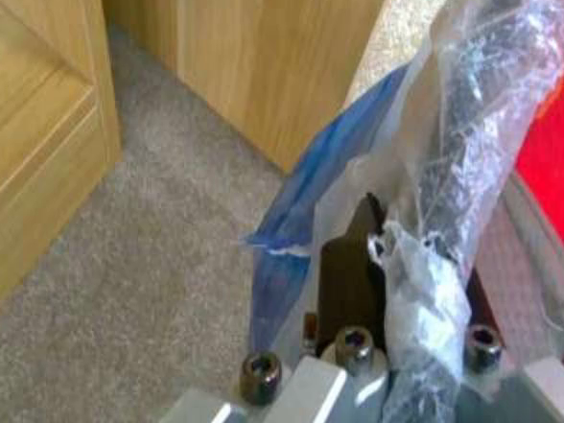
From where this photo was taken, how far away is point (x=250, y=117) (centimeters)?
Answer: Around 41.8 cm.
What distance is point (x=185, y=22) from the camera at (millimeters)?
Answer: Around 401 mm.
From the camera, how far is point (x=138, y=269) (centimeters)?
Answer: Around 39.2 cm.
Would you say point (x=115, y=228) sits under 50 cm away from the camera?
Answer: Yes.
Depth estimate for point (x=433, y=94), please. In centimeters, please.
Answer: Around 13.2 cm.
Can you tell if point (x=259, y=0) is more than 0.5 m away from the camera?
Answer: No.
